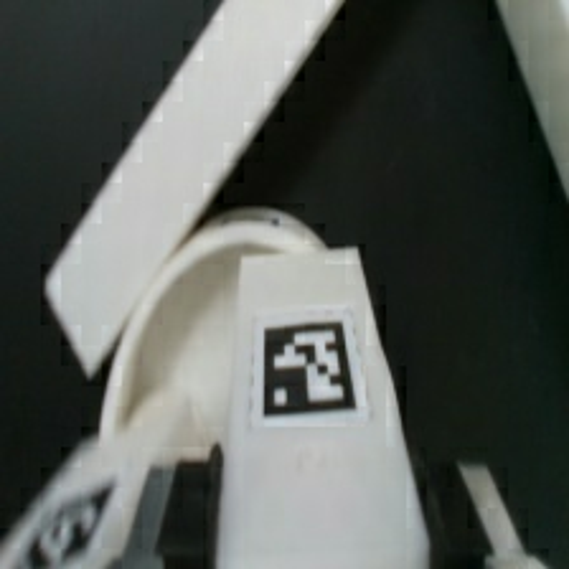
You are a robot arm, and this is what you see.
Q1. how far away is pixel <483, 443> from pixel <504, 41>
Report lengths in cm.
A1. approx 8.9 cm

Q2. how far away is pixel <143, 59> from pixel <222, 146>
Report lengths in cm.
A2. approx 4.7 cm

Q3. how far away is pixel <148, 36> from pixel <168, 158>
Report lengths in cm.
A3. approx 4.0 cm

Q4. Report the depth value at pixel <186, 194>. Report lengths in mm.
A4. The depth is 124 mm.

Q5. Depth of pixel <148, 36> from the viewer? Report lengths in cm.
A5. I'd say 14.6 cm.

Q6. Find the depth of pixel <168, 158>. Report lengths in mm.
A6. About 123 mm from the camera.

